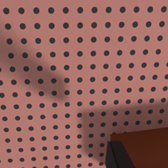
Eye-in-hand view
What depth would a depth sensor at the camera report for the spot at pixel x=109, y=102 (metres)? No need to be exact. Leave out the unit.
0.17

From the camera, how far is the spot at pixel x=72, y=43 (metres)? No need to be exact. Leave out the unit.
0.15

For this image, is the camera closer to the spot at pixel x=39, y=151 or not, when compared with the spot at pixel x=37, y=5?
no

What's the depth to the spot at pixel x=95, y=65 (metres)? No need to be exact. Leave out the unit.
0.16

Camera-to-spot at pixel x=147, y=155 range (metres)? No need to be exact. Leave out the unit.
0.15

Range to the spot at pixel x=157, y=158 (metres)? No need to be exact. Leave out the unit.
0.15

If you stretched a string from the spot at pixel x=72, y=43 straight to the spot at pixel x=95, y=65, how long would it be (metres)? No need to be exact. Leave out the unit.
0.03

